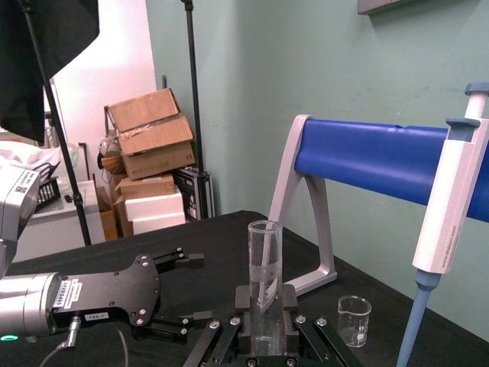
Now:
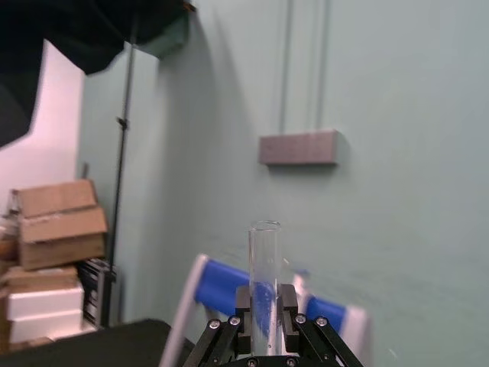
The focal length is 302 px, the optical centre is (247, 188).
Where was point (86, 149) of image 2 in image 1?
[161, 60]
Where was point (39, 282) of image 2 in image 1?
[144, 189]
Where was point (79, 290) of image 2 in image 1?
[179, 194]
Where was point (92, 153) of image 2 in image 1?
[167, 63]
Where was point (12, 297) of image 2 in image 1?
[126, 202]
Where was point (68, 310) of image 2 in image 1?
[172, 212]
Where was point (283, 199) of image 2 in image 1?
[394, 57]
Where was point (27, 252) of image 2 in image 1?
[129, 164]
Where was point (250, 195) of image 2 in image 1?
[347, 63]
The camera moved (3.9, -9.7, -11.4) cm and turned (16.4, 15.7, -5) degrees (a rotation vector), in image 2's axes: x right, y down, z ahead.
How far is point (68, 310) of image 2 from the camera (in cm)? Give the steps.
Match in image 1: (172, 212)
Lens distortion: small
Without the rotation = (172, 212) rotated by (-16.4, -15.7, 5) degrees = (59, 301)
Disparity in x = 59 - 68 = -9 px, too small to triangulate
Depth ≈ 156.2 cm
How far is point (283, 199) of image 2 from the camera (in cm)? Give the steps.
Match in image 1: (394, 57)
Lens distortion: small
Without the rotation = (394, 57) rotated by (-16.4, -15.7, 5) degrees = (301, 165)
Disparity in y = 165 - 199 = -34 px
Pixels from centre = 165 - 188 = -23 px
Depth = (focal length × move down - pixels from centre × move ahead) / disparity = (302 × (-9.7) - (-23) × (-11.4)) / (-34) = (-2929.4 - 262.2) / (-34) = -3191.6 / (-34) = 93.9 cm
